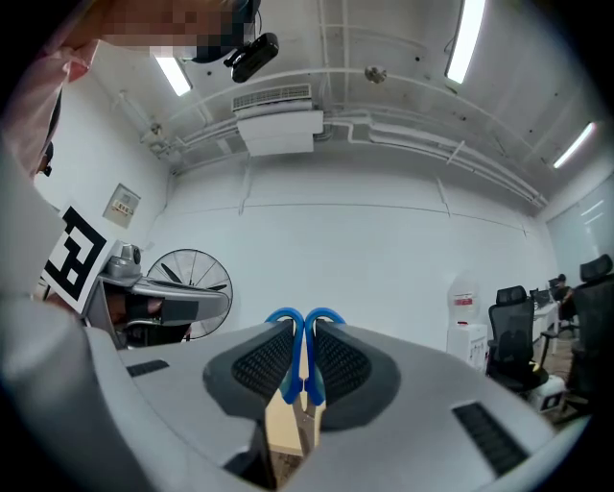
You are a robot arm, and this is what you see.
Measured from the camera, the surface at (209, 282) is 1.07 m away.
The camera sees the surface at (344, 267) at a depth of 1.25 m.
Taking depth into account, the surface at (415, 246) and the surface at (344, 267) are 0.77 m apart.
Going straight from the surface at (378, 187) to the surface at (224, 144) covers 2.17 m.
In the depth comparison of the surface at (378, 187) and the surface at (415, 246), the closer one is the surface at (415, 246).
The depth of the surface at (224, 144) is 1.68 m.
Comparing the surface at (424, 274) and the surface at (239, 195), the smaller distance from the camera belongs to the surface at (424, 274).
The actual distance between the surface at (239, 195) and the surface at (209, 282) is close to 1.10 m.
